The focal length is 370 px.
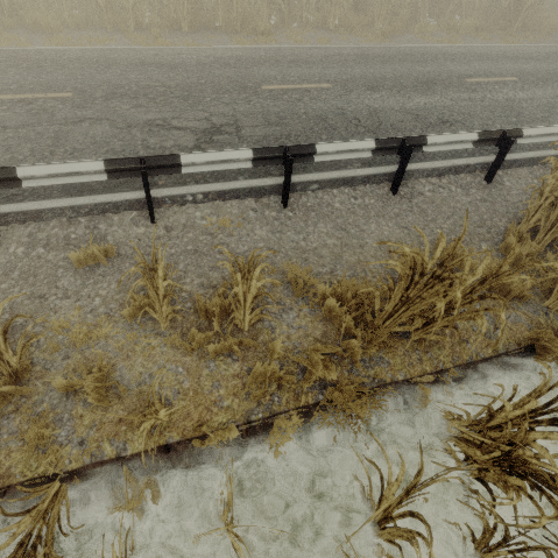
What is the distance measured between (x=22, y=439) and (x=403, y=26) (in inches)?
676

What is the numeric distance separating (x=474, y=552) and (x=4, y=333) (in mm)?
4501

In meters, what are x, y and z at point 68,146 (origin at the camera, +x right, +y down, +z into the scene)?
(-3.61, -2.28, 6.16)

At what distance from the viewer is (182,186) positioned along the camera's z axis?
5785 mm

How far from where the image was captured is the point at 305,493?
3958 mm

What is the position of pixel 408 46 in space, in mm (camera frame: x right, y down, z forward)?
(4432, -8024, 12383)

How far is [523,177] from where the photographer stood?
720 centimetres

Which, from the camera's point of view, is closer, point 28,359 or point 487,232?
point 28,359

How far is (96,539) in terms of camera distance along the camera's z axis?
11.3 ft

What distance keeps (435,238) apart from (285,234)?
7.56ft

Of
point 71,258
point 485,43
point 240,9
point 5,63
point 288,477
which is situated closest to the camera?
point 288,477

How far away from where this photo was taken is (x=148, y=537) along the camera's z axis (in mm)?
3531

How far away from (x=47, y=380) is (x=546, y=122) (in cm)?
1085

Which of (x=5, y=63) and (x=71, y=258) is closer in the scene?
(x=71, y=258)

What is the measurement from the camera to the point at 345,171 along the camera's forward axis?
21.4 feet

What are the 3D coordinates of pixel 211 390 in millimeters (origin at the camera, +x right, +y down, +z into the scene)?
(-691, 1122, 3859)

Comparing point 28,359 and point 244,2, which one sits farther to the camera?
point 244,2

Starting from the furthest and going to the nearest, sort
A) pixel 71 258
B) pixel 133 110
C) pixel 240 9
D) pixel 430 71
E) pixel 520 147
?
1. pixel 240 9
2. pixel 430 71
3. pixel 520 147
4. pixel 133 110
5. pixel 71 258

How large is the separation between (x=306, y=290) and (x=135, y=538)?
3039 mm

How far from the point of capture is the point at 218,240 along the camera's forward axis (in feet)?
17.3

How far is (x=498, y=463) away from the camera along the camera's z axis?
11.1 ft

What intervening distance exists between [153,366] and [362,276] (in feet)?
9.35

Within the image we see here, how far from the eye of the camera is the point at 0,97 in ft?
23.2
